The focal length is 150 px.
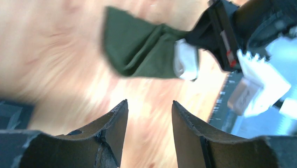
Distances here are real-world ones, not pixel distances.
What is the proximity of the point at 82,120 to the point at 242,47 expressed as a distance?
240 mm

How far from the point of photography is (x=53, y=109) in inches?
8.23

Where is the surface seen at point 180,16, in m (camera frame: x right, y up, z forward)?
(0.056, 0.130, 0.283)

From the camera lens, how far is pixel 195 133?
0.246 feet

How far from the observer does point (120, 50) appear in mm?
238

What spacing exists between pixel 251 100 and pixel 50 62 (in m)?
0.247

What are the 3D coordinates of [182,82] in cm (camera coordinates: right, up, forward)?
(6.6, 0.6, 31.8)

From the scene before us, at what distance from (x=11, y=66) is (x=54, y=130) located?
0.327 ft

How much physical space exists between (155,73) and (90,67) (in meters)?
0.111

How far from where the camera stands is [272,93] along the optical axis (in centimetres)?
15.3

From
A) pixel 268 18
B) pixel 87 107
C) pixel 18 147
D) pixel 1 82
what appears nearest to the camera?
pixel 18 147

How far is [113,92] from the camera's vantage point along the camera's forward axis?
0.813ft

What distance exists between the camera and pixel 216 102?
0.387m

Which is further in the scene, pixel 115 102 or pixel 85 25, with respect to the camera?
pixel 115 102

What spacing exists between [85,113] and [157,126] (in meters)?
0.142

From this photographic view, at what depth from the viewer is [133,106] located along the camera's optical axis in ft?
0.887

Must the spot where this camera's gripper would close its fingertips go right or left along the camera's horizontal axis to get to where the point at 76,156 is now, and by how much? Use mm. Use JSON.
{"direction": "left", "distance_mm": 24}

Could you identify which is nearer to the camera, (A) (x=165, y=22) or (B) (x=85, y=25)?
(B) (x=85, y=25)

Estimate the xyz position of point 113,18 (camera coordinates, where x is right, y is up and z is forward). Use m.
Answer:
(-0.057, 0.100, 0.224)

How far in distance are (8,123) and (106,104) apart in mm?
117

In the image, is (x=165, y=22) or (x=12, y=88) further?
(x=165, y=22)

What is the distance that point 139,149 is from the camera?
0.297 m

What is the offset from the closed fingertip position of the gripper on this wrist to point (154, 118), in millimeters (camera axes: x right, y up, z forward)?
(7, -47, 150)

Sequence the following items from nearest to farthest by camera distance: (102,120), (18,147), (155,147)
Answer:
(18,147), (102,120), (155,147)

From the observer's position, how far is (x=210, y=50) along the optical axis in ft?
0.730

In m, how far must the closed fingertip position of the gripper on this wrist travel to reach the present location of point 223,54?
0.119

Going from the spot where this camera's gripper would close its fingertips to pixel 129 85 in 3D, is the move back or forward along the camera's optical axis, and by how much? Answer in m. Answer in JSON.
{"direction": "forward", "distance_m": 0.110}
